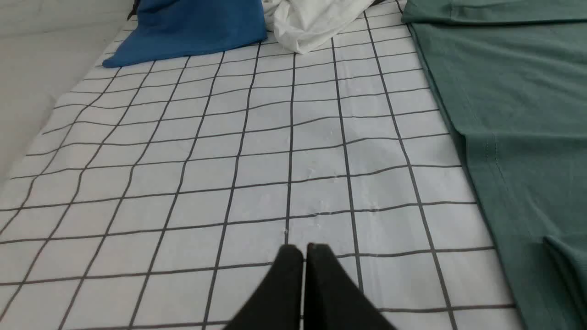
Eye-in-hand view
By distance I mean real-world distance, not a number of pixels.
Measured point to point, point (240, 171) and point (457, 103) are 21 centimetres apart.
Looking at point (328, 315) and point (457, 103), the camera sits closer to point (328, 315).
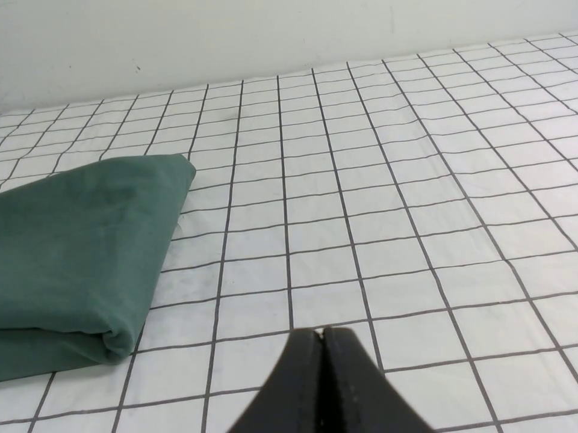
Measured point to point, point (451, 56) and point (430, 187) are 35 centimetres apart.
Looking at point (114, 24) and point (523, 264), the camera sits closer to point (523, 264).
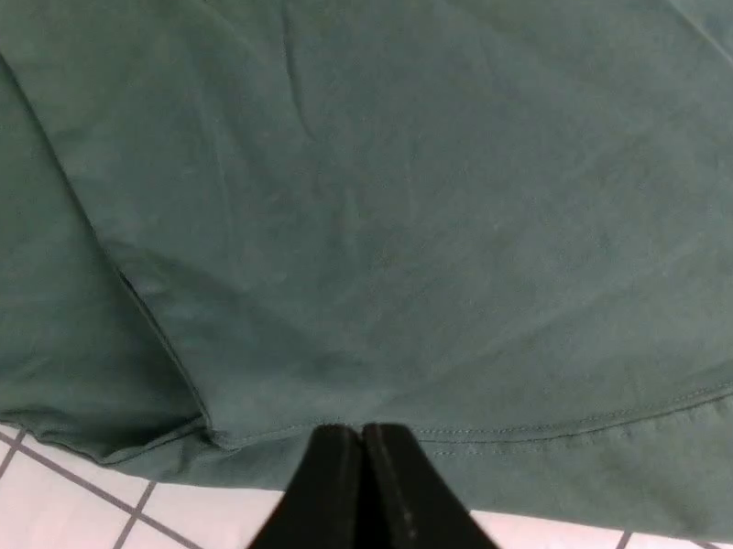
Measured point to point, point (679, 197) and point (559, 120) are 5 centimetres apart.
